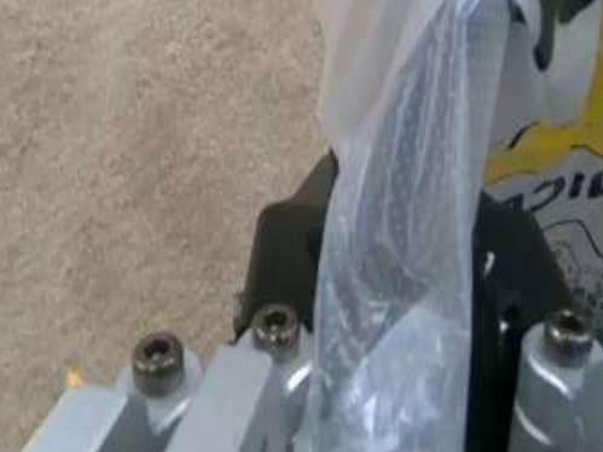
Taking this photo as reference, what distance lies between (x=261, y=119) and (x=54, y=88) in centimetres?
13.6

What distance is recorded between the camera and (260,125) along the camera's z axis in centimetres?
38.7

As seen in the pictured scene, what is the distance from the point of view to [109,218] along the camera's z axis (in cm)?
37.3

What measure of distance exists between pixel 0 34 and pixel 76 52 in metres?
0.053

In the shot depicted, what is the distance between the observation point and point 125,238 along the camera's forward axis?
14.55 inches

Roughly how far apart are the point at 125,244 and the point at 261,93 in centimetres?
11.2

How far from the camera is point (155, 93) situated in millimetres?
392

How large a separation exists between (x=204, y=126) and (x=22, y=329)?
0.141m

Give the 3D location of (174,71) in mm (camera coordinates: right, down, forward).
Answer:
(-83, -76, 395)

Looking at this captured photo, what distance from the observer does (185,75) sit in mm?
395

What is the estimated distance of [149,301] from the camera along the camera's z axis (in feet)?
1.182

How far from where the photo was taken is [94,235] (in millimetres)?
370

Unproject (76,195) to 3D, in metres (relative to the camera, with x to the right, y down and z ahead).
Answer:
(-0.139, -0.015, 0.377)

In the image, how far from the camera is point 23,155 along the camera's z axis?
0.384 m
